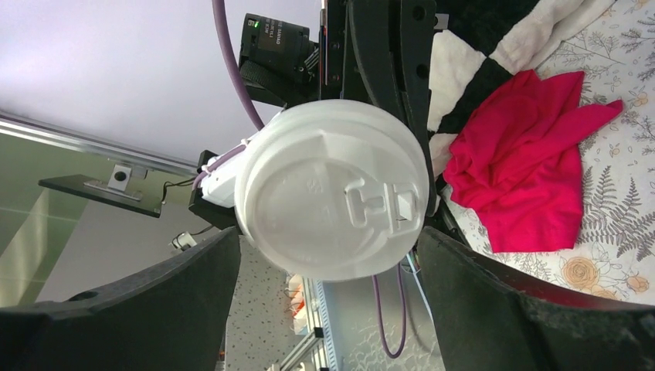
The gap between the jaw tips and the white plastic lid is about 3 cm.
